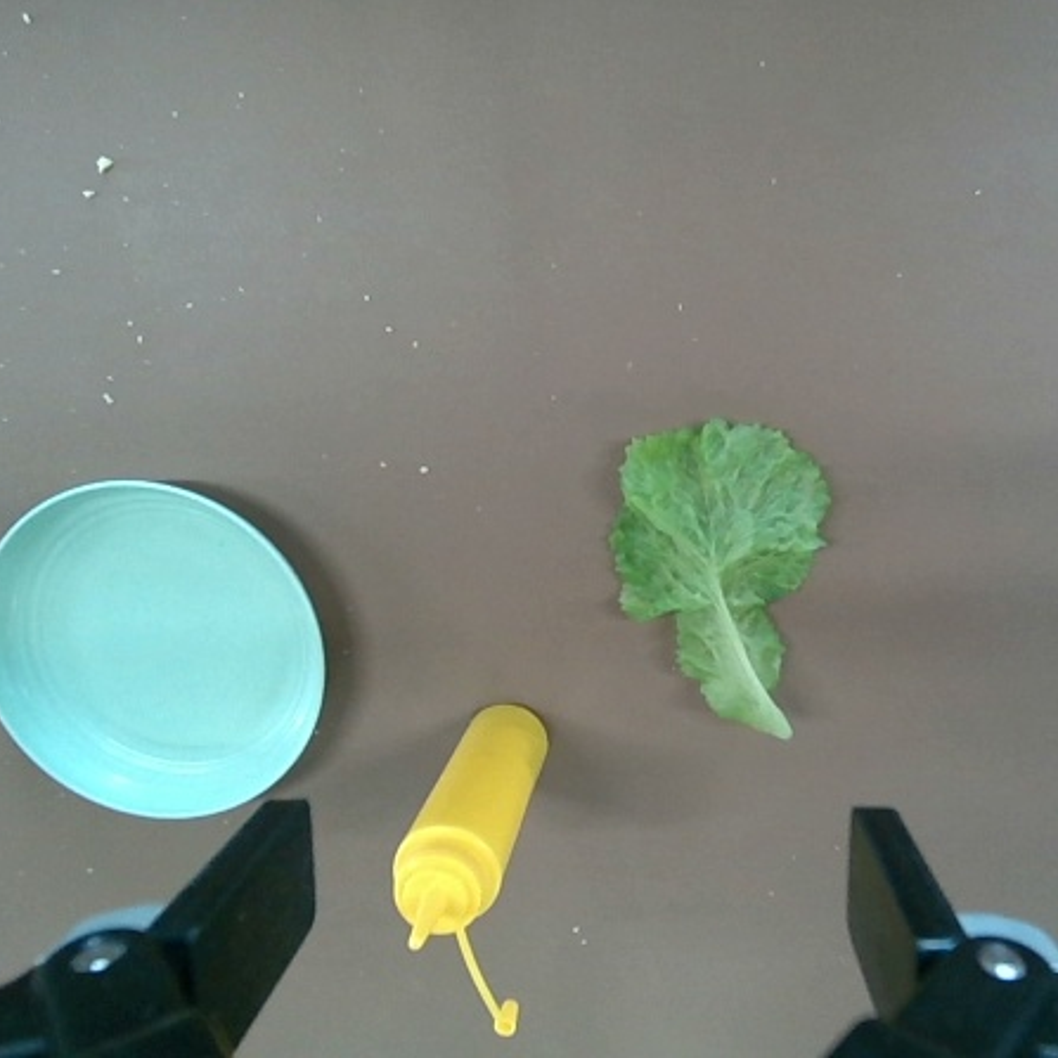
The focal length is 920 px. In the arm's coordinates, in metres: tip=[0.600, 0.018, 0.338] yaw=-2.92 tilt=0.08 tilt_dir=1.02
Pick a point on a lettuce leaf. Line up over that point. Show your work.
Lettuce leaf: pixel (713, 547)
Where the gripper would land: (656, 504)
Error right in the picture ~ 0.030 m
Error up in the picture ~ -0.023 m
Picture right, in the arm's axes = (cos(yaw), sin(yaw)) = (cos(-2.92), sin(-2.92)) = (-0.976, -0.220)
Picture up, in the arm's axes = (-sin(yaw), cos(yaw)) = (0.220, -0.976)
Move = error right * picture right + error up * picture up = 0.030 * (-0.976, -0.220) + (-0.023) * (0.220, -0.976) = (-0.034, 0.016) m
New position = tip + move = (0.600, 0.018) + (-0.034, 0.016) = (0.566, 0.034) m
Length of the move = sqrt((-0.034)**2 + 0.016**2) = 0.038 m
Already lined up (within 0.02 m)? 0.038 >= 0.02, so no
